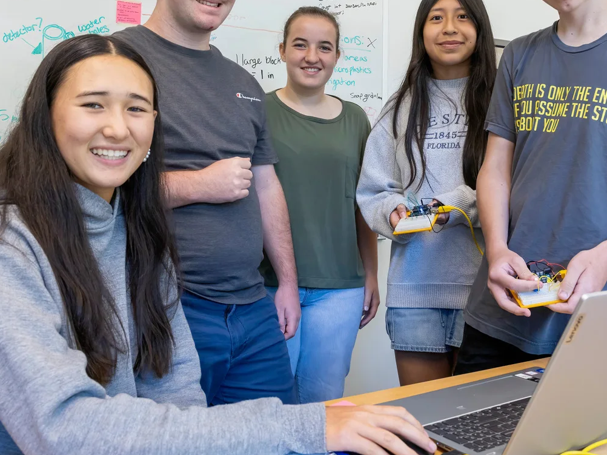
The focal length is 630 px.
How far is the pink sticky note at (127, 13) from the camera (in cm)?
233.4
